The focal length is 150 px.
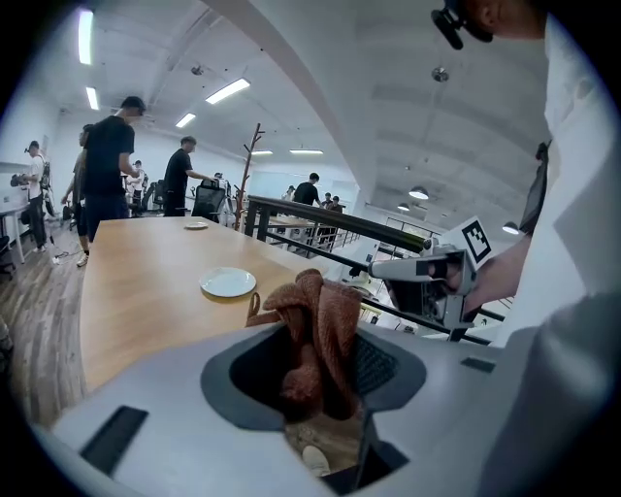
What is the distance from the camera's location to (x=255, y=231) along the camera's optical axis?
107.2 cm

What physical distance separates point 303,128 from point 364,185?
2616 millimetres

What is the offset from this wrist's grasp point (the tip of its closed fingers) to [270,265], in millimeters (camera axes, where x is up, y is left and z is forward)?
(-10, 177, 459)

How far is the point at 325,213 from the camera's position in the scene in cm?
71.5

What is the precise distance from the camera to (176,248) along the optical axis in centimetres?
46.1

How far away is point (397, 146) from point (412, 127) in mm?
736

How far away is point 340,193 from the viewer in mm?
4925

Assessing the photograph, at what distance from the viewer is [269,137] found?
429.8cm

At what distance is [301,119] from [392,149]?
2663 mm

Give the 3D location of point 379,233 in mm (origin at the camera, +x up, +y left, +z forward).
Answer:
(73, -301, 619)

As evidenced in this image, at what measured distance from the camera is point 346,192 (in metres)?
4.848

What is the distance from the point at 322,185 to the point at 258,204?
4658 mm

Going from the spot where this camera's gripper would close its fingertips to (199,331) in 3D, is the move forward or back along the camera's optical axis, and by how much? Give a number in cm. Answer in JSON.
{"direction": "forward", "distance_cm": 10.1}

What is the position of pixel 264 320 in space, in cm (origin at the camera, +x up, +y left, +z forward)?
(-5.1, 3.5, 9.6)

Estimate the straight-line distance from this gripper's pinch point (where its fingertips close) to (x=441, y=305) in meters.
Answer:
0.197

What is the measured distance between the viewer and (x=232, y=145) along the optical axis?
479.4cm

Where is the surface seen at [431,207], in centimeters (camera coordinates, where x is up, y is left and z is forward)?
(168.2, -468.0, 473.0)

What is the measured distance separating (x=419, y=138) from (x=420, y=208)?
3166 mm

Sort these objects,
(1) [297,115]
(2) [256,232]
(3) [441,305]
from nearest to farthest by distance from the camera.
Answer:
(3) [441,305] → (2) [256,232] → (1) [297,115]

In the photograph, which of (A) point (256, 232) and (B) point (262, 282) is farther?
(A) point (256, 232)

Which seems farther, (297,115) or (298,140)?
(298,140)

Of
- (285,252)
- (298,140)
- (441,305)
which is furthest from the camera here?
(298,140)

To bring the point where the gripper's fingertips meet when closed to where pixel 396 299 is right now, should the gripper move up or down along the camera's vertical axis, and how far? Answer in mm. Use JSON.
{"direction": "down", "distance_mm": 27}

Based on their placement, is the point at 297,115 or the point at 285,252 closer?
the point at 285,252

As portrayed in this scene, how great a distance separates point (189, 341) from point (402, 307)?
1.208 ft

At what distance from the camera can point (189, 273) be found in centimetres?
36.1

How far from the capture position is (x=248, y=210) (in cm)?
101.5
